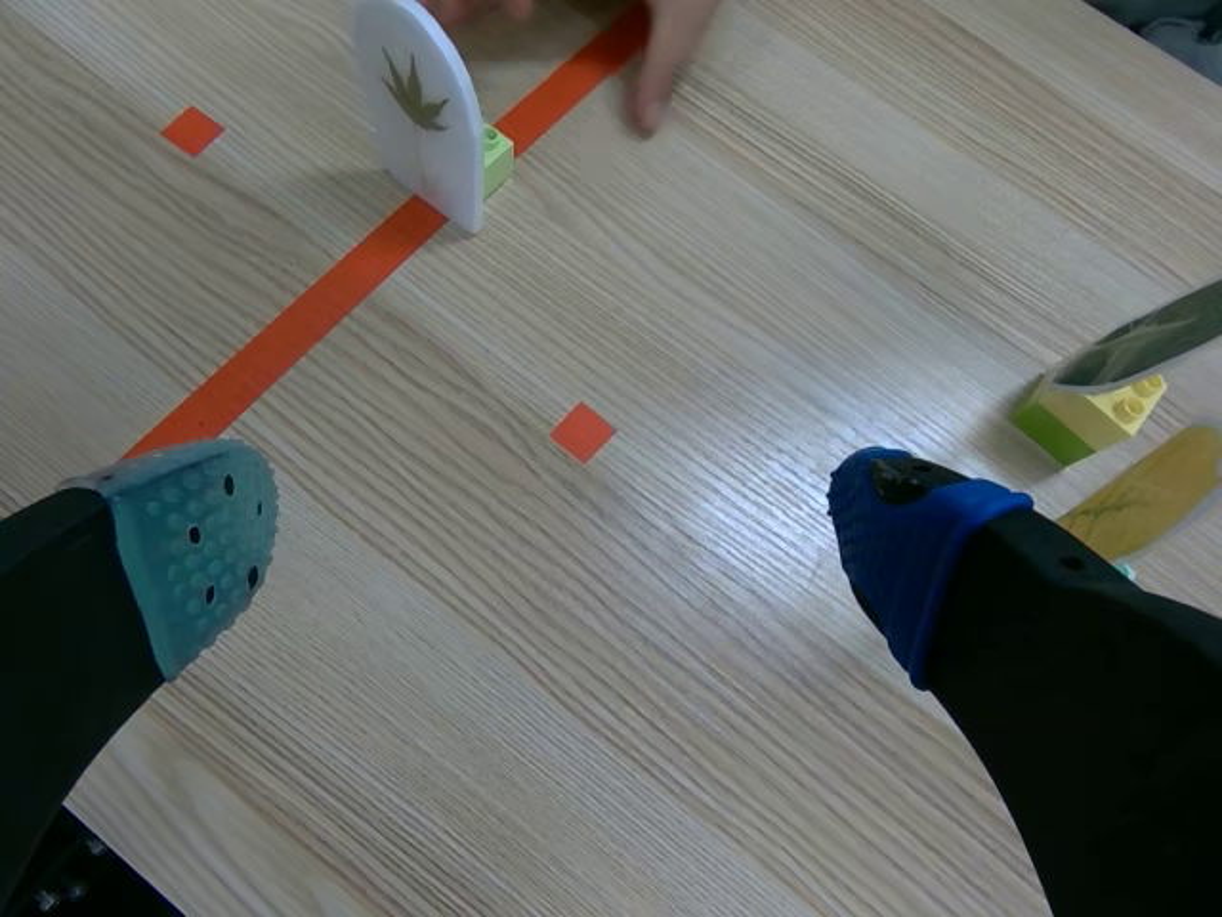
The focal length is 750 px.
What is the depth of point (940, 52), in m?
0.422
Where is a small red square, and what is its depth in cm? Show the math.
Location: (583, 430)
Edges: (567, 450), (598, 415)
Size in pixels = √((598 - 567)² + (450 - 415)²) = 47 px
Physical size ≈ 2.0 cm
Distance = focal length · physical size / size in pixels = 750 · 2.0 / 47 = 31.9 cm
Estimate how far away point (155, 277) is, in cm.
30.4
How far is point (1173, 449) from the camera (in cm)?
23.5
